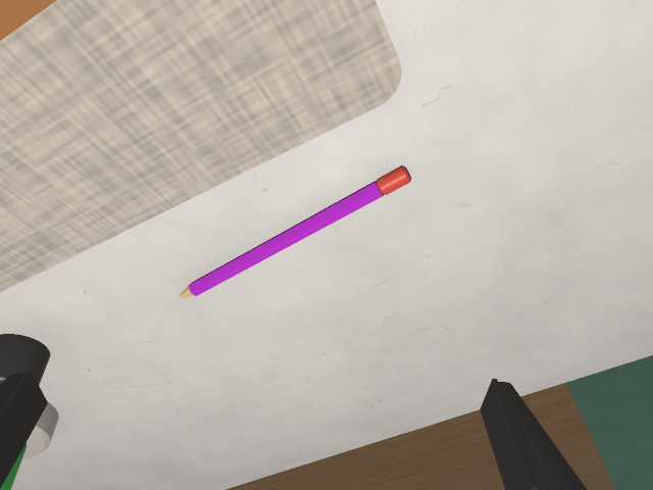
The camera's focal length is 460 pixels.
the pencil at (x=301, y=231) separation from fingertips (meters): 0.114
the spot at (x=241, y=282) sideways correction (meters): 0.031 to the left
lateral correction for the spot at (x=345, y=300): right
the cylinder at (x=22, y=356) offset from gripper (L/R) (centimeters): 16.1 to the left
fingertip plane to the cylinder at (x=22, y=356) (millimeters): 109
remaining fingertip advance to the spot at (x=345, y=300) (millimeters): 131
